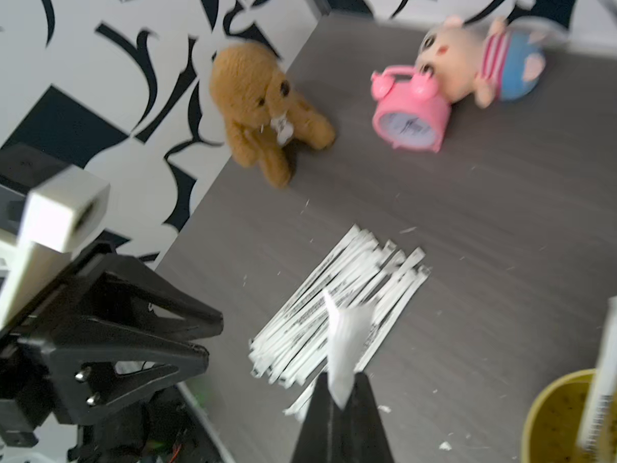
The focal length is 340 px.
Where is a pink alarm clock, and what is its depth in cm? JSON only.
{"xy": [410, 120], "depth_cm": 48.8}
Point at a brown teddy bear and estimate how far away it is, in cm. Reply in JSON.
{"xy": [267, 112], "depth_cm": 50.5}
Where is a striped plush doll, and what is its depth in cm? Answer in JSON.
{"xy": [492, 67], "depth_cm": 46.0}
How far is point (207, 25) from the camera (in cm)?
65.9
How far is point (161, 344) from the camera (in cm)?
20.7
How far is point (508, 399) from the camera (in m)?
0.371
